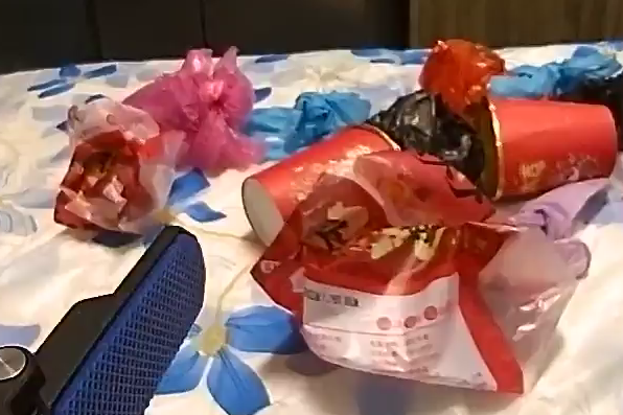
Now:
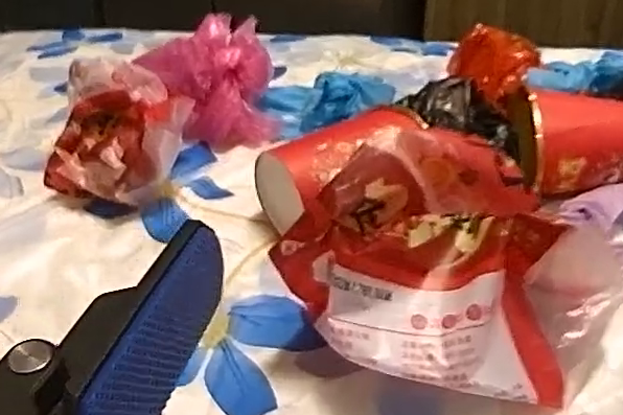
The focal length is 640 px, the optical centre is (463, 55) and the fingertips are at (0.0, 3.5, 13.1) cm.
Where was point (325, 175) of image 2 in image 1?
[300, 196]
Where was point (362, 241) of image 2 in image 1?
[329, 256]
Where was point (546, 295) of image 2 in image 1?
[500, 293]
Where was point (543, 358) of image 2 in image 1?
[499, 349]
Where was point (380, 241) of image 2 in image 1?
[346, 255]
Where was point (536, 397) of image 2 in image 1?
[496, 385]
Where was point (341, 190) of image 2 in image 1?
[307, 214]
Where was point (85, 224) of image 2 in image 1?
[94, 254]
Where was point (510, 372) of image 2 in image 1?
[470, 363]
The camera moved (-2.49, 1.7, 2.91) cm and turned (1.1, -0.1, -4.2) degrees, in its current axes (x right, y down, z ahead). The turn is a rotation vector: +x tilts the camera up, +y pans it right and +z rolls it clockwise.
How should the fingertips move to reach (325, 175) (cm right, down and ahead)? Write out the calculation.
Match in image 1: (300, 196)
Lens distortion: too large to triangulate
Estimated depth ≈ 30.7 cm
Right of the camera ≈ -6.8 cm
Down from the camera ≈ 5.9 cm
From the fingertips = (right, down, depth) - fingertips = (-6.8, 5.9, 30.7) - (0.0, 3.5, 13.1) = (-6.8, 2.4, 17.6) cm
Between the fingers? no
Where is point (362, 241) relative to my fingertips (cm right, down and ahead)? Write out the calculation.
Match in image 1: (329, 256)
Lens distortion: too large to triangulate
Estimated depth ≈ 21.9 cm
Right of the camera ≈ -3.6 cm
Down from the camera ≈ 6.6 cm
From the fingertips = (right, down, depth) - fingertips = (-3.6, 6.6, 21.9) - (0.0, 3.5, 13.1) = (-3.6, 3.1, 8.8) cm
Between the fingers? no
